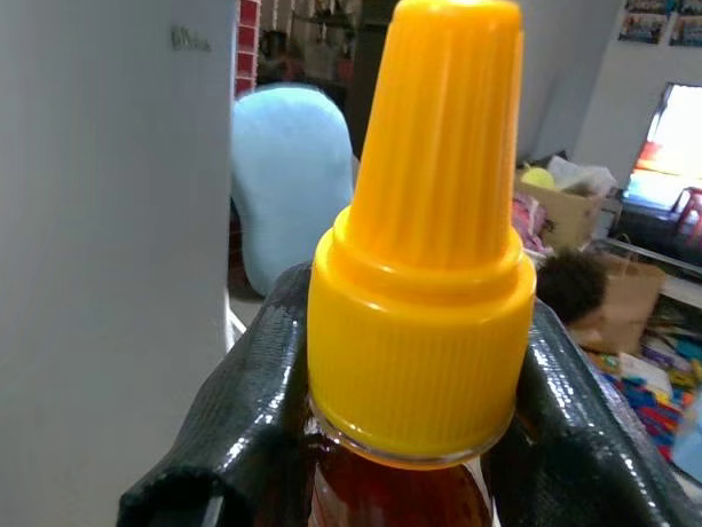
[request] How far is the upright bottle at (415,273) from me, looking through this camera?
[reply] 5.5 cm.
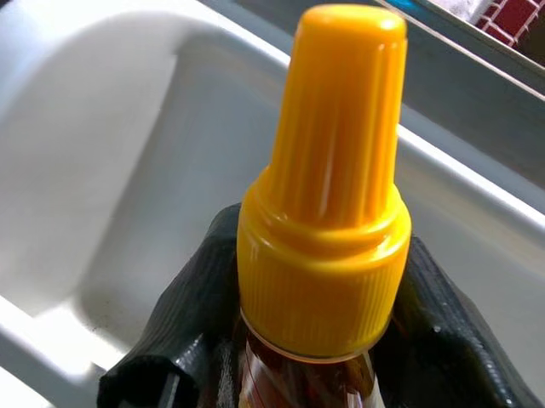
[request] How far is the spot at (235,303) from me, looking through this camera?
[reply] 6.2 cm.
